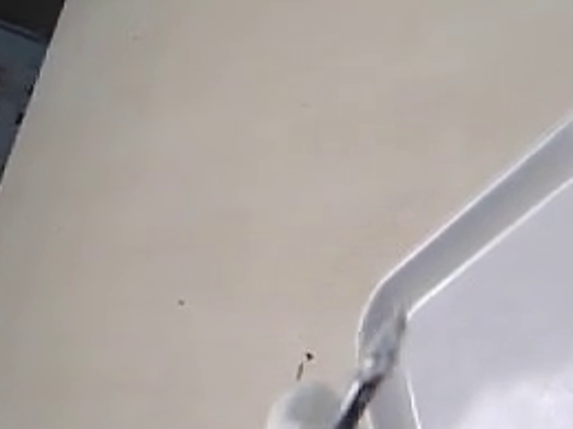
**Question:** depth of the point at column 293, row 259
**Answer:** 536 mm

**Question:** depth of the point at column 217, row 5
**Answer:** 738 mm

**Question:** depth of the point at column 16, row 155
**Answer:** 1001 mm

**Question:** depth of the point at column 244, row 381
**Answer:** 531 mm

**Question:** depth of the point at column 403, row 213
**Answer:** 474 mm

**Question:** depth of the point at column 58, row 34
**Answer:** 1030 mm

